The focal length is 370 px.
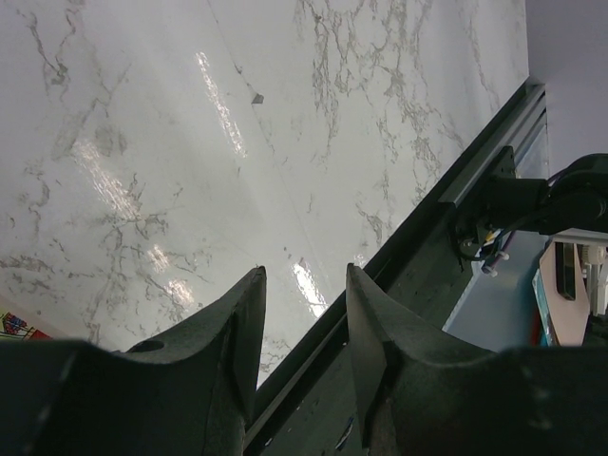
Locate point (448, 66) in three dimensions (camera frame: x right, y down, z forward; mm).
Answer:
(141, -165, 373)

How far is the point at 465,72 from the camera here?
0.40 meters

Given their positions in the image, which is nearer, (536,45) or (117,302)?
(117,302)

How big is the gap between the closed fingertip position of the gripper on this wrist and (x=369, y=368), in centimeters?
6.3

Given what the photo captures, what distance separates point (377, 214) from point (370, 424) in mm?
233

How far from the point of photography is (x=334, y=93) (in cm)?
25.7

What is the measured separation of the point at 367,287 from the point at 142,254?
0.372 ft

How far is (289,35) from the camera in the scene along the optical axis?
224mm

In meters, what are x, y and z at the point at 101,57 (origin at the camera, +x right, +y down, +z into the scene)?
(-0.087, -0.072, 0.154)

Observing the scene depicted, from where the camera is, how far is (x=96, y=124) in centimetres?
15.5

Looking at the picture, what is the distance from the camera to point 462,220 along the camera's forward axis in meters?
0.41

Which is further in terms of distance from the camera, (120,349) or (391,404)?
(120,349)

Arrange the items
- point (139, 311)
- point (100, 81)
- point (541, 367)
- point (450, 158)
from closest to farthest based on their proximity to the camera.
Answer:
point (541, 367) → point (100, 81) → point (139, 311) → point (450, 158)

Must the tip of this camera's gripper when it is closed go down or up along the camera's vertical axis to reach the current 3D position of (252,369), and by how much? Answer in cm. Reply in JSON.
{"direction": "down", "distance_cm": 2.2}

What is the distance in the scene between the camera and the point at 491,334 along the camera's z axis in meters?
0.54

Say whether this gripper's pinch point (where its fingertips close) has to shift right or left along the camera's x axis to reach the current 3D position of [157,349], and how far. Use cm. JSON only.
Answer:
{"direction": "left", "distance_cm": 2.7}

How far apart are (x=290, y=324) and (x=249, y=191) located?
9.5 centimetres

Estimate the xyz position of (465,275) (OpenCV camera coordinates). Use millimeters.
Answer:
(188, 55, 446)

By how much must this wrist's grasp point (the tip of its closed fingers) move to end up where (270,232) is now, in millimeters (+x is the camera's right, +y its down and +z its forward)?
(-22, -17, 81)

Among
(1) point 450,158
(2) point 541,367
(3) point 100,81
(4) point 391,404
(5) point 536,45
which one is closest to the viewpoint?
(2) point 541,367

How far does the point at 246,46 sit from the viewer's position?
0.667ft

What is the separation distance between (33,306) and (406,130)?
0.29 m

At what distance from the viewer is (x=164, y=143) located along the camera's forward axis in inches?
6.96

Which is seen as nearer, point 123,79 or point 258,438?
point 123,79

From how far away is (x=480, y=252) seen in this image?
0.48 m

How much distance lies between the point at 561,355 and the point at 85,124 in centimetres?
17.5

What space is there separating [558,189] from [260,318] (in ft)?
1.27
